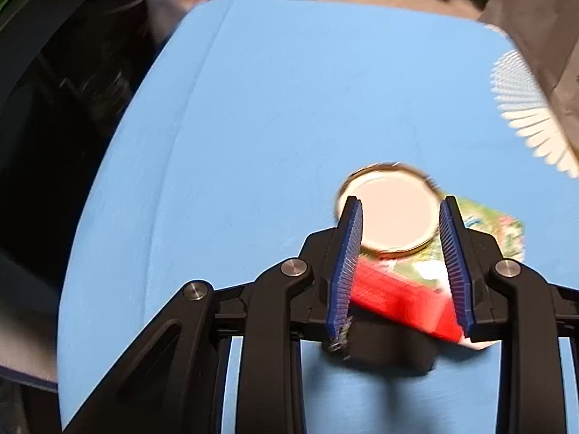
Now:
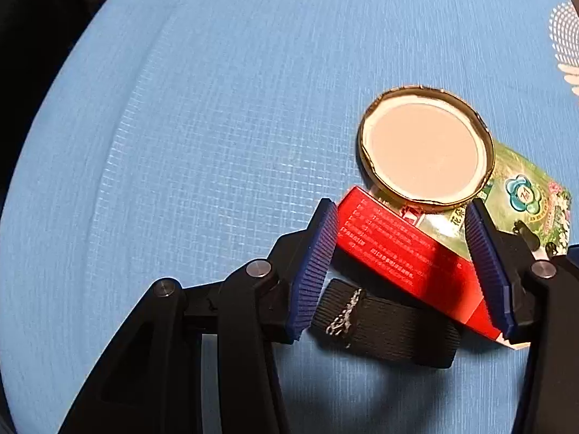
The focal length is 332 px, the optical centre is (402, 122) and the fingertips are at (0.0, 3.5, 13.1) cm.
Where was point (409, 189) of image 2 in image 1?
[381, 243]
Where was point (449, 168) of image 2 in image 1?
[409, 222]
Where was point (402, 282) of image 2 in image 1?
[379, 309]
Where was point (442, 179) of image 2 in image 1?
[405, 231]
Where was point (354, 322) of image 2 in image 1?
[345, 340]
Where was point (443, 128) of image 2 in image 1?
[401, 193]
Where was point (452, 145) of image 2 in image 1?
[410, 204]
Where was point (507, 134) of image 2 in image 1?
[458, 185]
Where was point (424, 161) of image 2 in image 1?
[389, 221]
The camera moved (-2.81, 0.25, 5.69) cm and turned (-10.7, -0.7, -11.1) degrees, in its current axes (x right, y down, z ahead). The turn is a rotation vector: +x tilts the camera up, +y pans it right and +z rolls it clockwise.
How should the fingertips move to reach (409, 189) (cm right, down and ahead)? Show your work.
Match in image 1: (381, 243)
Lens distortion: too large to triangulate
Depth by eye: about 17.1 cm
Right of the camera = (x - centre x) * depth / focal length = (409 - 402) * 17.1 / 332 = 0.4 cm
Down from the camera = (y - centre y) * depth / focal length = (189 - 122) * 17.1 / 332 = 3.5 cm
Offset = (right, down, depth) - fingertips = (0.4, 3.5, 17.1) - (0.0, 3.5, 13.1) = (0.4, 0.0, 4.0) cm
Between the fingers? no
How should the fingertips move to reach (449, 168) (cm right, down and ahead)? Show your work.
Match in image 1: (409, 222)
Lens distortion: small
With the camera's turn undone = (409, 222) rotated by (10.7, 0.7, 11.1) degrees = (400, 158)
Shift in x = 400 - 449 = -49 px
Pixels from centre = 400 - 402 = -2 px
Depth = (focal length * move right - pixels from centre * move ahead) / shift = (332 * (-2.81) - (-2) * 5.69) / (-49) = (-932.92 - (-11.38)) / (-49) = -921.54 / (-49) = 18.8 cm
Right of the camera = (x - centre x) * depth / focal length = (449 - 402) * 18.8 / 332 = 2.7 cm
Down from the camera = (y - centre y) * depth / focal length = (168 - 122) * 18.8 / 332 = 2.6 cm
Offset = (right, down, depth) - fingertips = (2.7, 2.6, 18.8) - (0.0, 3.5, 13.1) = (2.7, -0.9, 5.7) cm
Between the fingers? no
